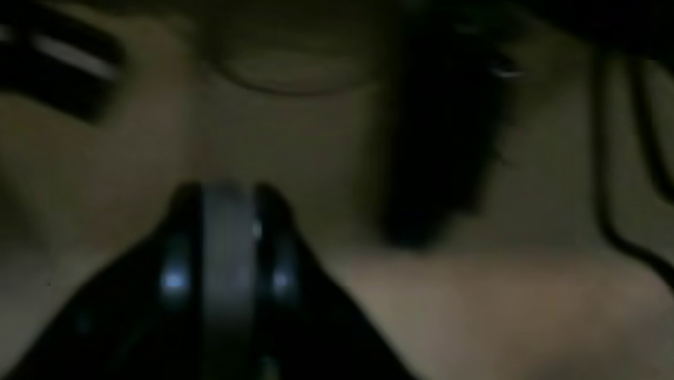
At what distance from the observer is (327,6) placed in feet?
2.723

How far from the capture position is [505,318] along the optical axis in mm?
1045

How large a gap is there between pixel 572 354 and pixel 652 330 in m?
0.120

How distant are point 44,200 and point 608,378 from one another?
945mm

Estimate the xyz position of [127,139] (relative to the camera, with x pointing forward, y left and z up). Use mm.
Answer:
(866, 292, 72)

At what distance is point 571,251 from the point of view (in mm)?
1007

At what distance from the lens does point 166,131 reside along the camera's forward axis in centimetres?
86.8

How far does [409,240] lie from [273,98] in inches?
10.87

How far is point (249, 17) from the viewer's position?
2.703 feet

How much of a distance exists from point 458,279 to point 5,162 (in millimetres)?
693

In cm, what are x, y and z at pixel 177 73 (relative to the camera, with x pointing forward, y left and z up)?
(83.9, 21.1, 15.3)

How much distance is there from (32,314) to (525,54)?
2.665 feet

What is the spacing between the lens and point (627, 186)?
38.27 inches

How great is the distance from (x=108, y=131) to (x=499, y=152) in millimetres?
521

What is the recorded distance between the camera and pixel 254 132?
882 mm

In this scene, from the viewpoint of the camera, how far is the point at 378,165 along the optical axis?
36.22 inches

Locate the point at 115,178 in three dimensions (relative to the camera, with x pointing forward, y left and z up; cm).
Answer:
(88.6, 31.8, 1.9)

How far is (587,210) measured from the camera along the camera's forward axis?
38.56 inches
